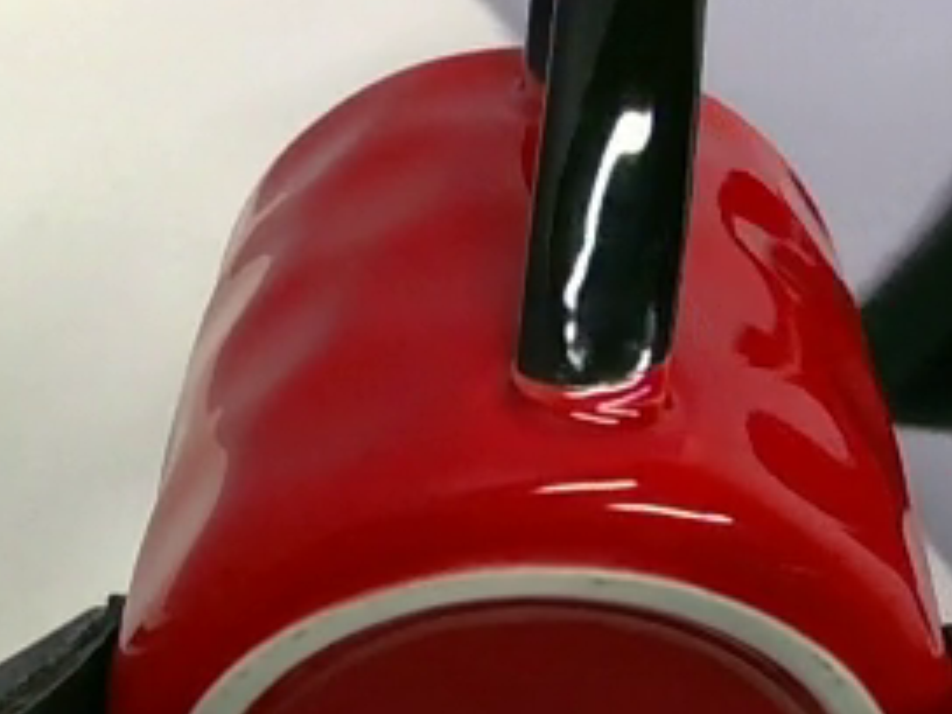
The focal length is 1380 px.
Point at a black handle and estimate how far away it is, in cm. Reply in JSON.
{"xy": [614, 36], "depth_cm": 11.4}
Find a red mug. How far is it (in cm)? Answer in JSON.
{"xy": [533, 701], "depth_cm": 12.0}
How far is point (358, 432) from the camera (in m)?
0.115
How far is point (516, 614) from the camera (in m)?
0.113
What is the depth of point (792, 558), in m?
0.113
